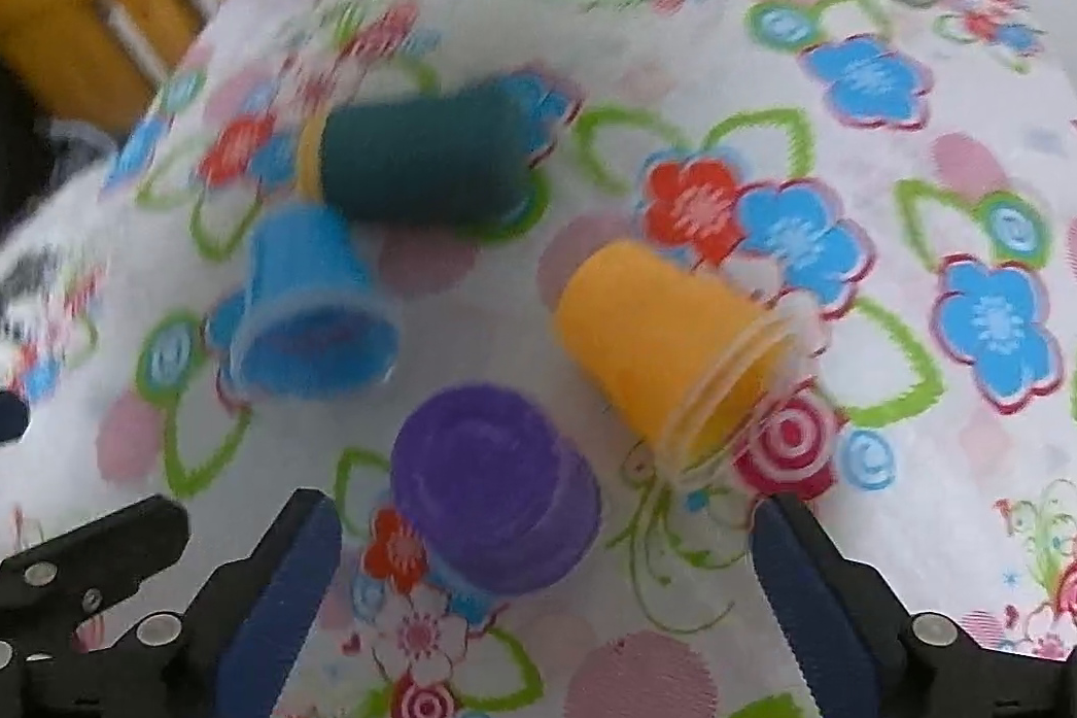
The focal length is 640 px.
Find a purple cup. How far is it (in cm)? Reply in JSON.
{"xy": [494, 488], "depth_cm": 18.1}
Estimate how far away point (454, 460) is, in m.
0.19
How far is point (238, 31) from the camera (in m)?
0.46
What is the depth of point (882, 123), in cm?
32.1
